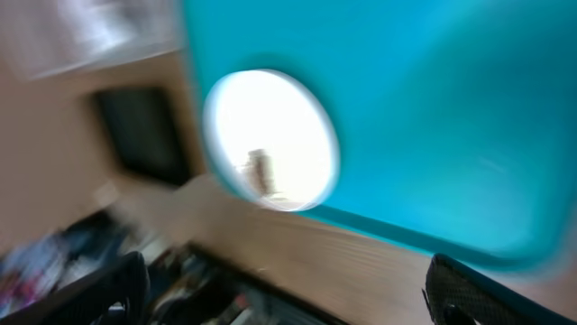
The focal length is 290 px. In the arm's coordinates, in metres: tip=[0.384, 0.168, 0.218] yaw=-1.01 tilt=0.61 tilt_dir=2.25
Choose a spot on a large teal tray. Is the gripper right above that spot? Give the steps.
Large teal tray: at (439, 77)
Spot straight below the gripper: (432, 103)
Offset right in the image ≈ 0.001 m
Offset up in the image ≈ 0.022 m
Image right, in the arm's axes = (cos(yaw), sin(yaw)) = (cos(-1.01), sin(-1.01)) = (0.532, -0.847)
Image up, in the arm's axes = (-sin(yaw), cos(yaw)) = (0.847, 0.532)
Move = offset right × image right + offset up × image up = 0.001 × (0.532, -0.847) + 0.022 × (0.847, 0.532) = (0.019, 0.011) m
New position = tip + move = (0.384, 0.168) + (0.019, 0.011) = (0.403, 0.179) m
Length of the move = √(0.019² + 0.011²) = 0.022 m
Lined up (within 0.02 m)? 0.022 ≥ 0.02, so no
